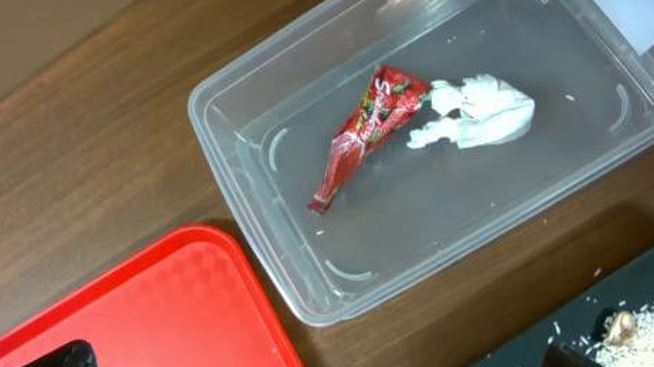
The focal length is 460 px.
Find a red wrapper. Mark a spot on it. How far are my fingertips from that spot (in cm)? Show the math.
Where the fingertips would meet: pixel (316, 364), depth ≈ 9.5 cm
Red wrapper: pixel (388, 106), depth ≈ 37.1 cm
Forward = object depth − fingertip depth = 37.1 − 9.5 = 27.6 cm
Right of the fingertips ≈ 5.8 cm
Down from the fingertips ≈ -10.6 cm
Distance = √(forward² + right² + down²) = √(27.6² + 5.8² + (-10.6)²) = 30.1 cm
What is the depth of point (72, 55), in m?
0.469
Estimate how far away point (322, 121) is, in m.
0.401
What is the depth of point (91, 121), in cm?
45.1
